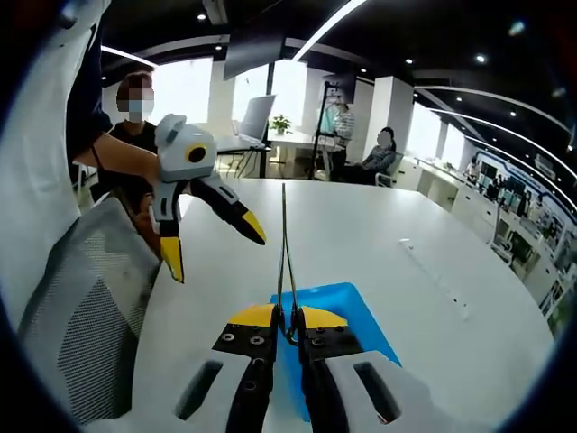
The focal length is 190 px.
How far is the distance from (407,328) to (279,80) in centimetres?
431.3

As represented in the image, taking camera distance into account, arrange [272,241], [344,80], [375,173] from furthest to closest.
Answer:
[375,173] > [344,80] > [272,241]

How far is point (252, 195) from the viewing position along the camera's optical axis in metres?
0.609

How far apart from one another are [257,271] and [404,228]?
0.480 m

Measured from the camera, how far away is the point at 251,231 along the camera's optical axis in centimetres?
25.0

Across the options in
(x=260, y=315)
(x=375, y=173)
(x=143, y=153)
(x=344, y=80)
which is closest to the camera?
(x=260, y=315)

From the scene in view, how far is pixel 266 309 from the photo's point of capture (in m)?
0.100

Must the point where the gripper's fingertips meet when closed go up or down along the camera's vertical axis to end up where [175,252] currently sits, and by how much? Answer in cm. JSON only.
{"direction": "up", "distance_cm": 2.6}

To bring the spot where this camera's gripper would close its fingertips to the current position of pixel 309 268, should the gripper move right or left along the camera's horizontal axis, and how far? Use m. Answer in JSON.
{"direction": "right", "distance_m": 0.033}

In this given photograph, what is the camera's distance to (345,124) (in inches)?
72.11

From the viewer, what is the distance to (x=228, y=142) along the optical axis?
0.880 meters

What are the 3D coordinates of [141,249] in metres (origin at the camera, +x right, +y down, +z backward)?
(-0.267, 0.052, -0.265)

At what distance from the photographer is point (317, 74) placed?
10.737 feet

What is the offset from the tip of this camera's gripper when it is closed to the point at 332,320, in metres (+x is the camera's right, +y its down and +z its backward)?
(0.018, -0.010, 0.038)

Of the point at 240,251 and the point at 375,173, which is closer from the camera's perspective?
the point at 240,251

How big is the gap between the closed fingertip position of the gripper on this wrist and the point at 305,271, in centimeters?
22.1

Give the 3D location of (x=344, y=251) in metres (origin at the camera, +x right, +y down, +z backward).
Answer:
(0.121, 0.068, -0.408)

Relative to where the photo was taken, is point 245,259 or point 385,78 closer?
point 245,259

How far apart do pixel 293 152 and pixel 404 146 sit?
285.1cm

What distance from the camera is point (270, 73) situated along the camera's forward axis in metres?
0.758

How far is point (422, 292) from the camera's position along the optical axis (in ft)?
1.004

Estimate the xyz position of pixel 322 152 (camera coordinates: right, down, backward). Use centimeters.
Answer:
(39.9, -84.4, -224.6)

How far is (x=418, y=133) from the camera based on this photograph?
12.181 feet

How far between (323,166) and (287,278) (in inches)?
91.81

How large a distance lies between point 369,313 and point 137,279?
0.369m

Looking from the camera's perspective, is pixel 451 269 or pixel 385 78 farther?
pixel 385 78

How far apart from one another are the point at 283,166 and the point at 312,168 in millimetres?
1205
